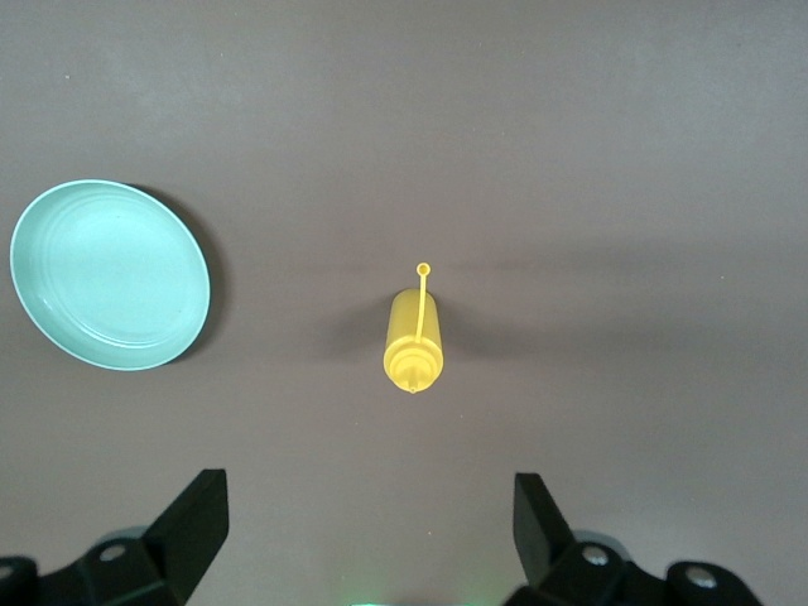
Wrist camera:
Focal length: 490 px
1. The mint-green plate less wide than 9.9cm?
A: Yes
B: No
B
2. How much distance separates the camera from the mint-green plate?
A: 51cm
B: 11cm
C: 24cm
A
